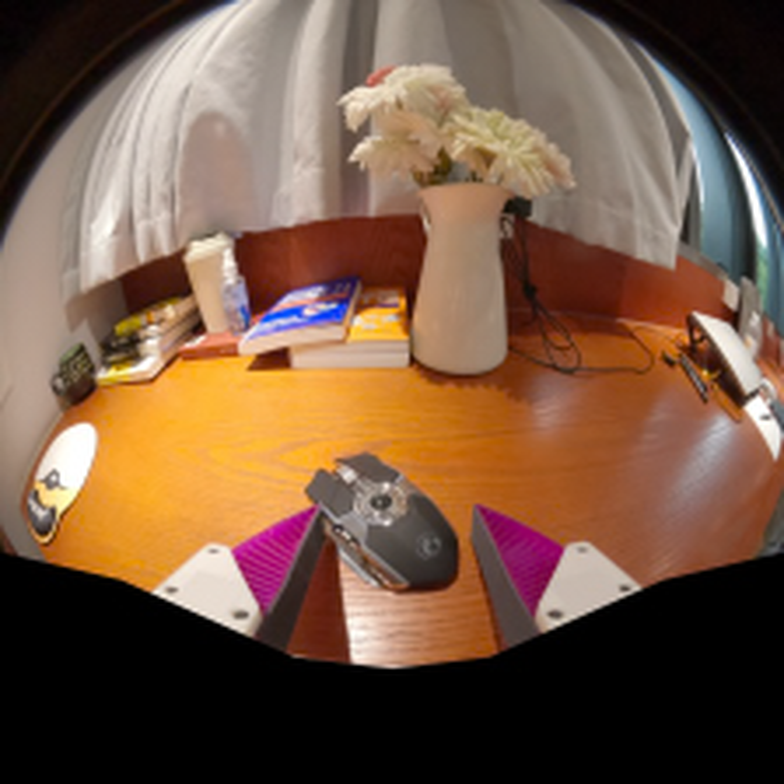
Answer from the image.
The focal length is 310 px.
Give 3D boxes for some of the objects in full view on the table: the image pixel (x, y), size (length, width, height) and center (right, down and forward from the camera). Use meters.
1. black computer mouse: [383, 526]; [0.106, 0.060, 0.037]; [-0.006, 0.089, 0.183] m

